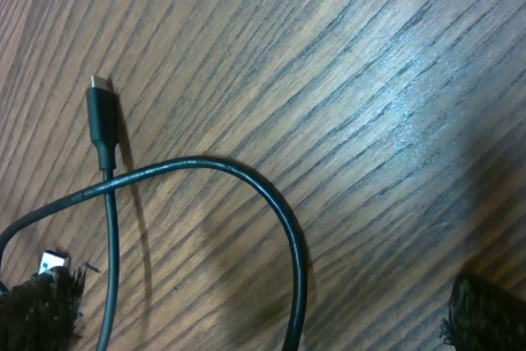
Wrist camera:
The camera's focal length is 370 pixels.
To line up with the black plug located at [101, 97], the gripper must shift left.
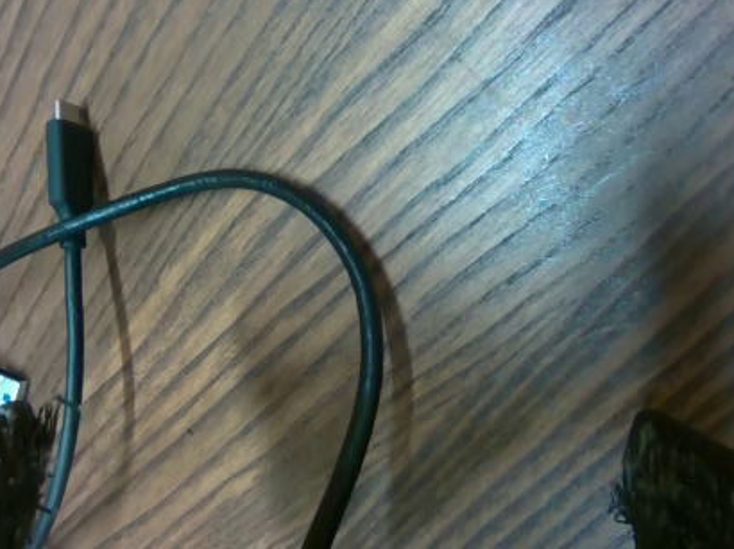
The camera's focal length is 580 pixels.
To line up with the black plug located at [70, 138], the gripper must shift left.
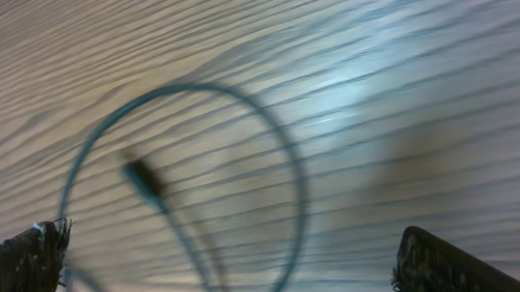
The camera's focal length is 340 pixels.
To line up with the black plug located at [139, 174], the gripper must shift left.
